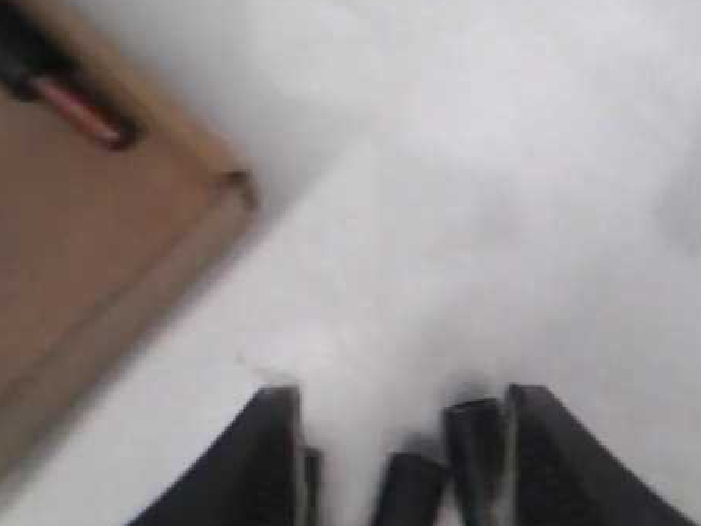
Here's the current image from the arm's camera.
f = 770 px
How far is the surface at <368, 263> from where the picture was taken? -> 20.6 cm
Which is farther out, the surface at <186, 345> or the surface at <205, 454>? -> the surface at <186, 345>
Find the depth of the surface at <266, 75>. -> 21.0 cm
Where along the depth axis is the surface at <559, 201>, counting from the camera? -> 21.0 cm
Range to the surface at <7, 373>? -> 20.1 cm
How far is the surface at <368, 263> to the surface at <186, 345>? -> 5.1 cm
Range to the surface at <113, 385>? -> 20.0 cm
